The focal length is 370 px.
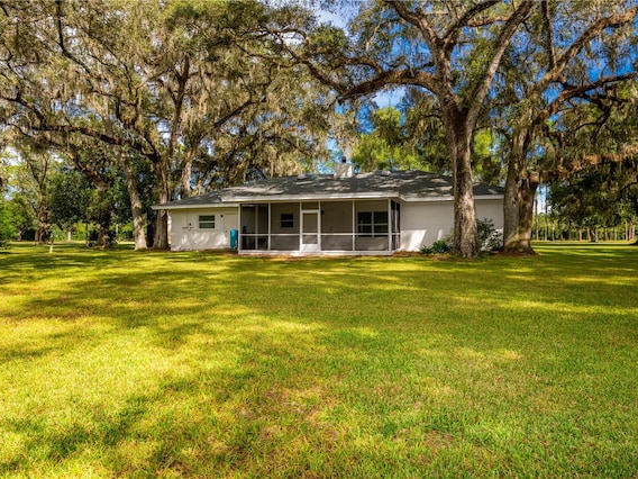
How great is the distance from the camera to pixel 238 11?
512 inches

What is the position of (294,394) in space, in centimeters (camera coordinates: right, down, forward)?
(-17, 111, 269)

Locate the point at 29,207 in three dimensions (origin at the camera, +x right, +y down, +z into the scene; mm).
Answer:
(-35178, -3890, 46024)

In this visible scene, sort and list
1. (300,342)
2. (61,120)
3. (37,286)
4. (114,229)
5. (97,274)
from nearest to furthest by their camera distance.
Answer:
(300,342), (37,286), (97,274), (61,120), (114,229)

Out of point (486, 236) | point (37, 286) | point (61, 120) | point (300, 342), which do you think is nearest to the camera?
point (300, 342)

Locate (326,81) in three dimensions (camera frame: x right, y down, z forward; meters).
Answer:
(0.30, -6.20, 14.69)

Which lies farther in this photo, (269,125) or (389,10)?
(269,125)

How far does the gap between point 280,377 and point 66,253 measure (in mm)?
21015

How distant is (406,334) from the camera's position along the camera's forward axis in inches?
163

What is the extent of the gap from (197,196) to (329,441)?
71.8 feet

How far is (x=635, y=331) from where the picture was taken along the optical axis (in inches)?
167

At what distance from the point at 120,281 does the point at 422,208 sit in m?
13.1

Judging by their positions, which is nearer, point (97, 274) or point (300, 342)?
point (300, 342)

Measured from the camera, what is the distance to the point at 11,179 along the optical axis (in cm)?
4077

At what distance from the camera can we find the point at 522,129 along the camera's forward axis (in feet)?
46.6

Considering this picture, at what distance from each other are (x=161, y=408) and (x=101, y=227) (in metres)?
26.4

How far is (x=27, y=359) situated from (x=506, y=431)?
4.05 meters

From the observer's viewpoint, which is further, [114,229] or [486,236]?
[114,229]

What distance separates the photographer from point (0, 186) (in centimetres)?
2063

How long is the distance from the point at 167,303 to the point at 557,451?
562cm

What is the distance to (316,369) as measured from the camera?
3.15m

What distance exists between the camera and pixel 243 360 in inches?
134

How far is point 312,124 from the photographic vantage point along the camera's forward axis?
693 inches
